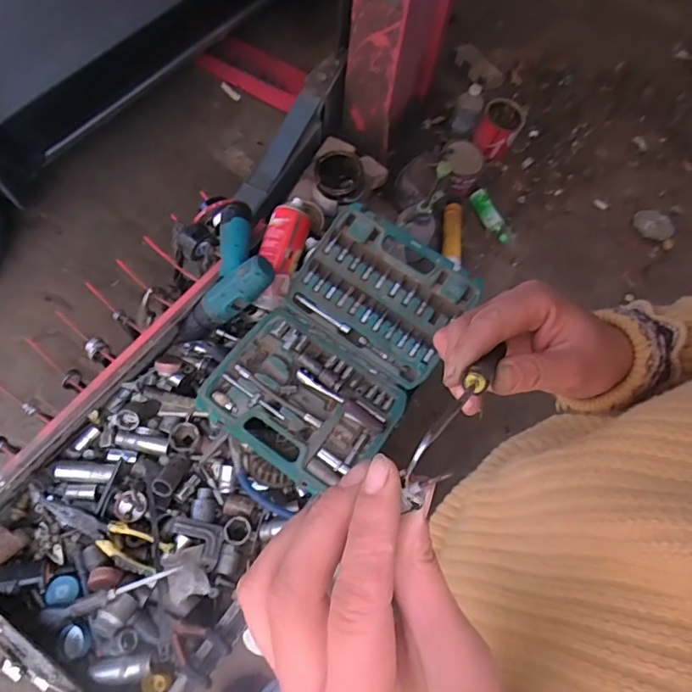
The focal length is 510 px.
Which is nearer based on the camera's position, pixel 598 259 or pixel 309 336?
pixel 309 336

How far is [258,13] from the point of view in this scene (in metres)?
1.73

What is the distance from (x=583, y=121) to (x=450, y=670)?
2459 mm

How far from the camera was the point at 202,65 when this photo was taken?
5.744 feet

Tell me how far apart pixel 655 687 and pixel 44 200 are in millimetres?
1888

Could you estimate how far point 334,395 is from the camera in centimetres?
71.3

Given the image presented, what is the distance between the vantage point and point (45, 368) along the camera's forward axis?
1.44 m

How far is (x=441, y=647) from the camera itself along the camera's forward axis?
0.18 meters

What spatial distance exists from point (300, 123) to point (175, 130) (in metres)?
0.45

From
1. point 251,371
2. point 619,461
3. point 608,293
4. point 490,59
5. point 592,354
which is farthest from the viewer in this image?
point 490,59

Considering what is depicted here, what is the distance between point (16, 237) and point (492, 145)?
1.64 meters

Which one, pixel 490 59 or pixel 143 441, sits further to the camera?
pixel 490 59

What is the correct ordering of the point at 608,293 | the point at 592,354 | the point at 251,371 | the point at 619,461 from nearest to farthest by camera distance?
the point at 619,461 → the point at 592,354 → the point at 251,371 → the point at 608,293

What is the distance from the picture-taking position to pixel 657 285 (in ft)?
6.11

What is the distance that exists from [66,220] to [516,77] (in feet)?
6.12

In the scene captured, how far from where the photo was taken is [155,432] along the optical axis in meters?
0.73

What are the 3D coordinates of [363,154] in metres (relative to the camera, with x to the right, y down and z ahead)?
(0.059, -0.648, 1.721)

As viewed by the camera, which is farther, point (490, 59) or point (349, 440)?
point (490, 59)

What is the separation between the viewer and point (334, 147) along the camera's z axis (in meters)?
1.62

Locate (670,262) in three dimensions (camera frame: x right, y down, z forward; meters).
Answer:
(1.191, -0.307, 1.865)

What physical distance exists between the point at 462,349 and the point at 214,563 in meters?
0.56

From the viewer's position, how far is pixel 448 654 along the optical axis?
0.18 meters

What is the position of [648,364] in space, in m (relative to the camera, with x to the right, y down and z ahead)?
(0.186, 0.011, 0.313)
